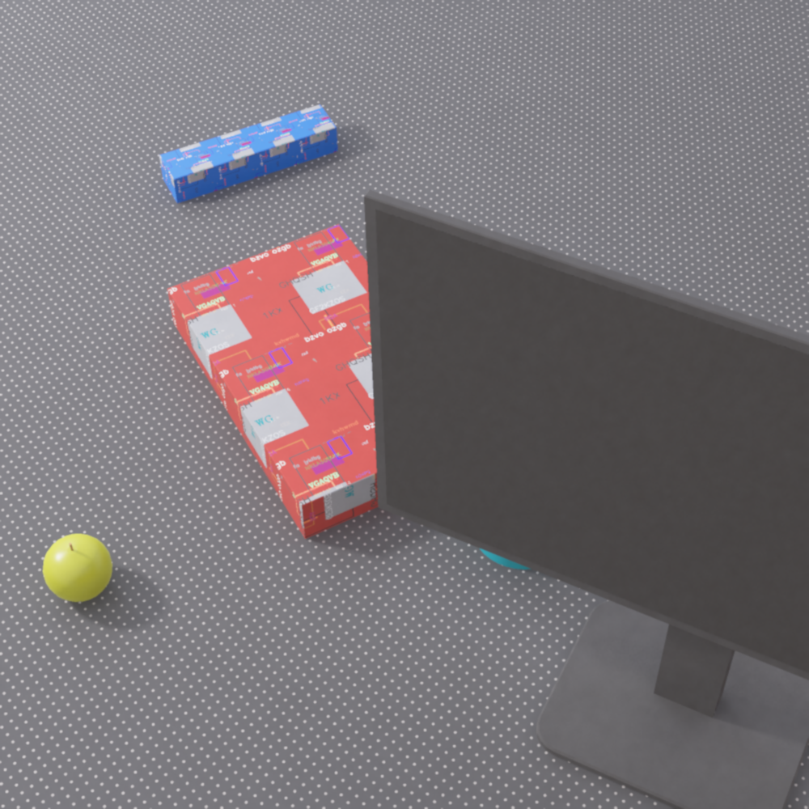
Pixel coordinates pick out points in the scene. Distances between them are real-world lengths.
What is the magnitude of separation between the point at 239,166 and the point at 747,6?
73.1 centimetres

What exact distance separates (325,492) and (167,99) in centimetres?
69.5

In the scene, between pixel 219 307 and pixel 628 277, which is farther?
pixel 219 307

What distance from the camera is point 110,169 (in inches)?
72.21

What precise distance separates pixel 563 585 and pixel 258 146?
2.213 feet

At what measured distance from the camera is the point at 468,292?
1076mm

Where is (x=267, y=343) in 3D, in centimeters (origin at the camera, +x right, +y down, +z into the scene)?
(-14.1, -6.3, 157.4)

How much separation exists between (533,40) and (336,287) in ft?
1.823

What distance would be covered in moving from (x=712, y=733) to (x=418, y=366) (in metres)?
0.441

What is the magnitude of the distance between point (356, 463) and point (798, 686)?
0.455 metres

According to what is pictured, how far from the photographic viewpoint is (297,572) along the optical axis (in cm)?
145.8

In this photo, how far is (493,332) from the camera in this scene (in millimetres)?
1094

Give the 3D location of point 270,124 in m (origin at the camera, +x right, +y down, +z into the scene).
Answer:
(-0.160, -0.333, 1.824)

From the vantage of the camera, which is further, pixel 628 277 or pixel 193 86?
pixel 193 86

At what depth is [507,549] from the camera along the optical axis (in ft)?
4.214

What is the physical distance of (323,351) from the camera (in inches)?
61.66

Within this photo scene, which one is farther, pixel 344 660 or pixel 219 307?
pixel 219 307

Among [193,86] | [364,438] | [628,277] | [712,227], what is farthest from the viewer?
[193,86]

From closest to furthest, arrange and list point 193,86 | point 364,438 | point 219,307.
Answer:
point 364,438 → point 219,307 → point 193,86

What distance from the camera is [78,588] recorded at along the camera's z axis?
1.403 m

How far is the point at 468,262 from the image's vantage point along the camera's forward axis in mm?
1053

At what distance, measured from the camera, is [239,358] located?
1.561 meters

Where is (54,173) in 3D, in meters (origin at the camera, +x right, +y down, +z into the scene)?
(-0.419, -0.276, 1.831)
